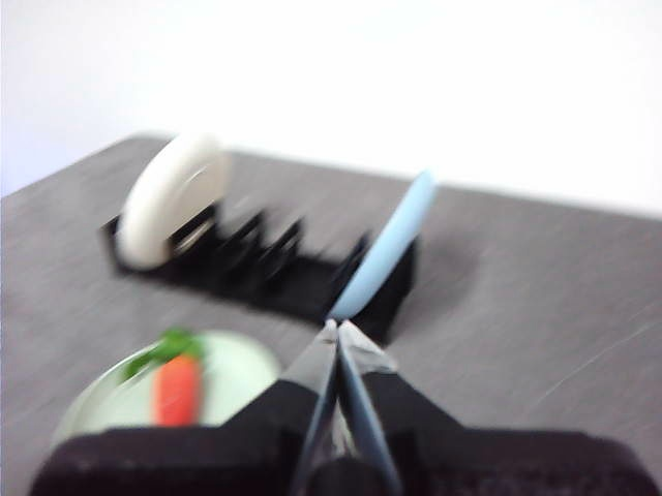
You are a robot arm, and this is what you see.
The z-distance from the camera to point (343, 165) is 90.6 cm.
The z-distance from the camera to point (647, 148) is 68.9 cm.
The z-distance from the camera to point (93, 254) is 69.1 cm.
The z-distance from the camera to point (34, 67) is 105.9 cm.
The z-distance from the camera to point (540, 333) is 53.6 cm.
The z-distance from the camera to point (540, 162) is 75.7 cm.
